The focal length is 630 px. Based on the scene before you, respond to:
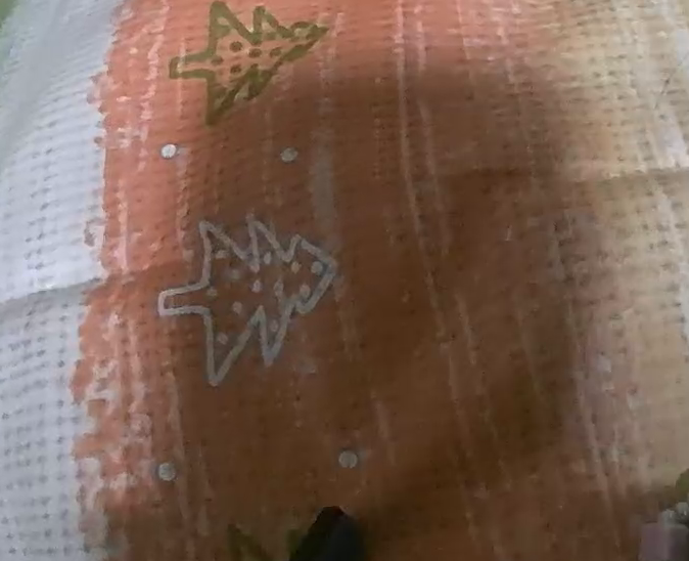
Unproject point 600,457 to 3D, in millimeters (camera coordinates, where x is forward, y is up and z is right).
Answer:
(101, -31, 45)

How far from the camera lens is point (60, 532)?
12.3cm

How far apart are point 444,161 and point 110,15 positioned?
0.127 meters

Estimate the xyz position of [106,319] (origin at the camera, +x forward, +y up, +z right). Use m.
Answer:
(0.138, -0.007, -0.055)

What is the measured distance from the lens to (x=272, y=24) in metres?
0.159

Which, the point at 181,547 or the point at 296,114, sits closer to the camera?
the point at 181,547

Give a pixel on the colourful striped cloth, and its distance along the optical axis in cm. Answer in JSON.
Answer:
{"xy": [426, 95], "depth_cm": 13.9}

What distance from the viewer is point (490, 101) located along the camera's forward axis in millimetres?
135

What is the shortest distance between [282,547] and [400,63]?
10.8 centimetres

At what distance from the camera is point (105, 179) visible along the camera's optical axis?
0.153 metres

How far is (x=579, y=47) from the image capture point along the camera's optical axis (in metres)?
0.134

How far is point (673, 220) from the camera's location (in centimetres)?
11.3

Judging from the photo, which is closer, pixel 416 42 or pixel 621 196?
pixel 621 196

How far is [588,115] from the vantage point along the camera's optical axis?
0.127 meters

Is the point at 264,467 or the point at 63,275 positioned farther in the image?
the point at 63,275

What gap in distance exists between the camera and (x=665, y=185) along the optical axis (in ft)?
0.382

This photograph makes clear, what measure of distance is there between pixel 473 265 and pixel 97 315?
0.281 ft

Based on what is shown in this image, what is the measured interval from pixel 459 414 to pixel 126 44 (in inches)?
5.64
